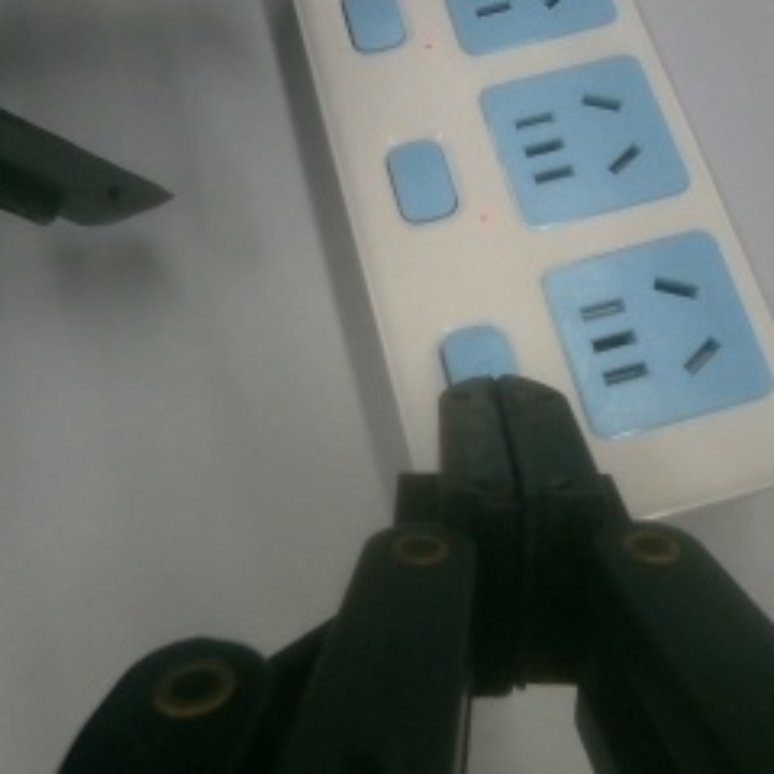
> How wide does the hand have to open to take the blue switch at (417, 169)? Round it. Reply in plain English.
I'd estimate 0.01 m.
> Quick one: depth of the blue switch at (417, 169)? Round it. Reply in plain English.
Approximately 0.14 m.
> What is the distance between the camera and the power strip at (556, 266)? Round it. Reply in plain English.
Roughly 0.13 m from the viewpoint.
